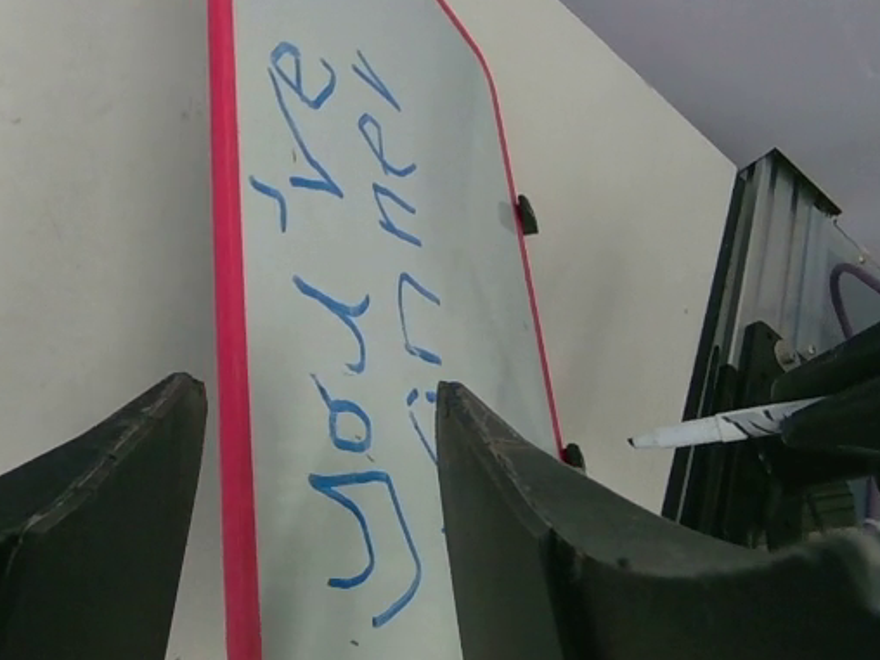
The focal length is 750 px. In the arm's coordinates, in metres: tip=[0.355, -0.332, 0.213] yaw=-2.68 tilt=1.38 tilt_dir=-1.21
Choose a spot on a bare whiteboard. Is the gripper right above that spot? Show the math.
Bare whiteboard: pixel (373, 264)
Spot straight below the gripper: (253, 436)
Error right in the image ≈ 0.053 m
Error up in the image ≈ 0.079 m
Image right, in the arm's axes = (cos(yaw), sin(yaw)) = (cos(-2.68), sin(-2.68)) = (-0.895, -0.445)
Image up, in the arm's axes = (-sin(yaw), cos(yaw)) = (0.445, -0.895)
Move = error right × image right + error up × image up = 0.053 × (-0.895, -0.445) + 0.079 × (0.445, -0.895) = (-0.012, -0.094) m
Target = tip + move = (0.355, -0.332) + (-0.012, -0.094) = (0.343, -0.426) m
Length of the move = √((-0.012)² + (-0.094)²) = 0.095 m
Lined up (within 0.02 m)? 0.095 ≥ 0.02, so no
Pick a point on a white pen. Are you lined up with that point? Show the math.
White pen: pixel (756, 421)
Spot straight below the gripper: (253, 436)
Error right in the image ≈ 0.175 m
Error up in the image ≈ 0.028 m
Image right, in the arm's axes = (cos(yaw), sin(yaw)) = (cos(-2.68), sin(-2.68)) = (-0.895, -0.445)
Image up, in the arm's axes = (-sin(yaw), cos(yaw)) = (0.445, -0.895)
Move = error right × image right + error up × image up = 0.175 × (-0.895, -0.445) + 0.028 × (0.445, -0.895) = (-0.144, -0.103) m
Target = tip + move = (0.355, -0.332) + (-0.144, -0.103) = (0.211, -0.435) m
Length of the move = √((-0.144)² + (-0.103)²) = 0.177 m
Lined up (within 0.02 m)? 0.177 ≥ 0.02, so no
